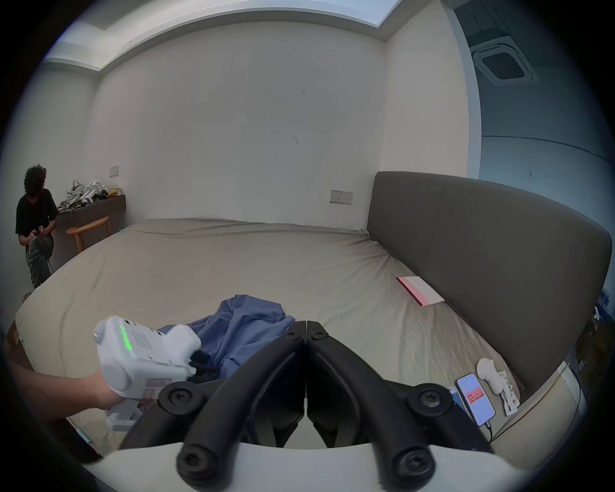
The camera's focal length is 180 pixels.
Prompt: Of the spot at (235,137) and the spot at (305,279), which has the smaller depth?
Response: the spot at (305,279)

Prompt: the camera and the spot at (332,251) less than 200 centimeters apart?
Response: yes

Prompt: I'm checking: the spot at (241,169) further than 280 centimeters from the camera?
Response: no

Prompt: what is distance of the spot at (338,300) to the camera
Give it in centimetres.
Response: 59.6 centimeters

